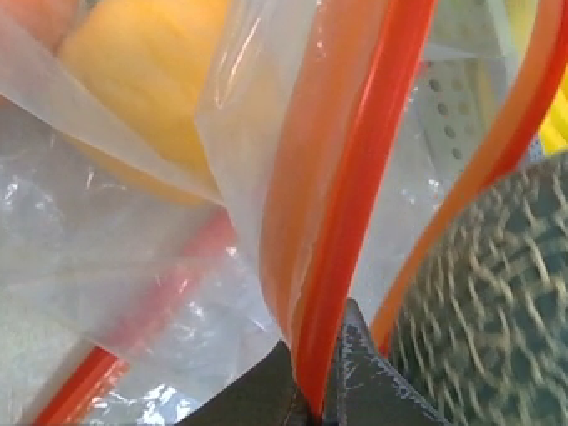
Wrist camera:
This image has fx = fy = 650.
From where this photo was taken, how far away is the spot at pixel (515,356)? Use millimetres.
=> about 103 millimetres
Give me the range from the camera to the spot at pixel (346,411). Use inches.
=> about 3.3 inches
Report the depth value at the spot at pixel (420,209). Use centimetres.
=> about 37.5 centimetres
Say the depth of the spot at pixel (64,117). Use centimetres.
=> about 25.5 centimetres
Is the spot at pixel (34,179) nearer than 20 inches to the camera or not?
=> yes
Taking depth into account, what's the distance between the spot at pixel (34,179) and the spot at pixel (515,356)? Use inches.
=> about 8.0 inches
